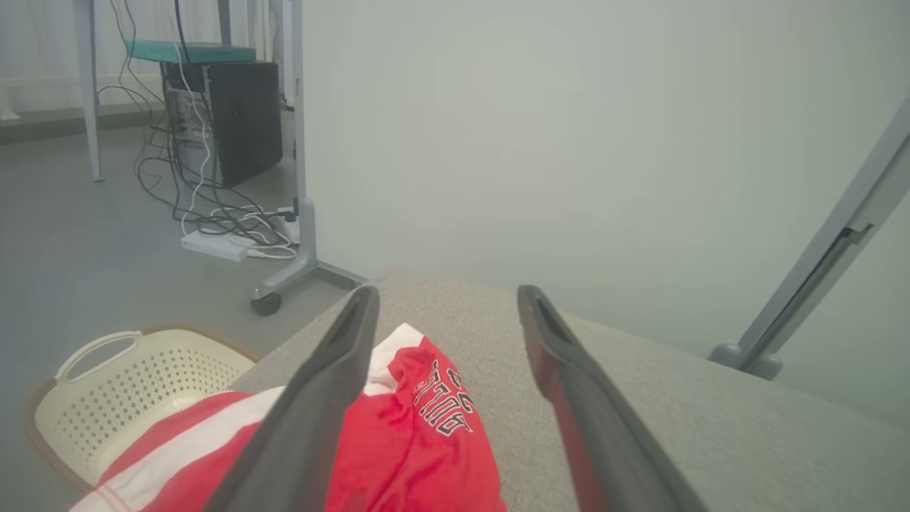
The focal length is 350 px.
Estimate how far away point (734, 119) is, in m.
0.492
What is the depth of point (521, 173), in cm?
64.0
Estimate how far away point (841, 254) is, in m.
0.515
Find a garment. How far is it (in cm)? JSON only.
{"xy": [415, 464], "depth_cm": 16.9}
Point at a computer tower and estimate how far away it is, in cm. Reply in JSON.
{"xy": [235, 94], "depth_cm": 138.1}
